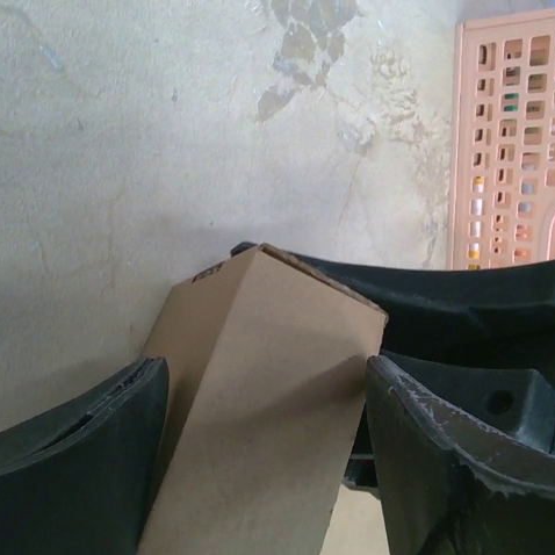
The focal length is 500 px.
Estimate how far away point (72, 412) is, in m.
0.096
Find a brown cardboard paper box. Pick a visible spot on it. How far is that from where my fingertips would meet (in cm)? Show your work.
Where the fingertips would meet: at (264, 368), depth ≈ 14.8 cm
Brown cardboard paper box: at (267, 336), depth ≈ 14.3 cm
Forward = object depth - fingertip depth = 14.3 - 14.8 = -0.5 cm
Right of the fingertips ≈ 0.1 cm
Down from the fingertips ≈ -1.0 cm
Straight-line distance = √(forward² + right² + down²) = √((-0.5)² + 0.1² + (-1.0)²) = 1.1 cm
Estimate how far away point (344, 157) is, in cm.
31.9
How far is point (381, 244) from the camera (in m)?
0.376
